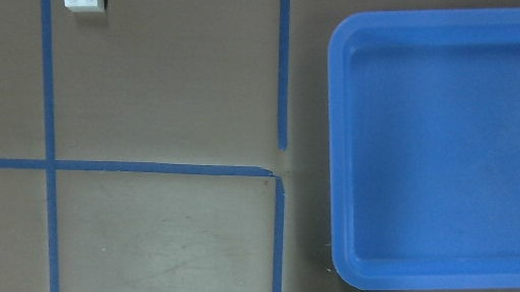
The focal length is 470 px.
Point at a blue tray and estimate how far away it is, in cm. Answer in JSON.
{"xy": [464, 111], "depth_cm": 46.6}
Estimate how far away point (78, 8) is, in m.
0.445
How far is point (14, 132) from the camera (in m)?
0.475
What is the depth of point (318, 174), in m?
0.480
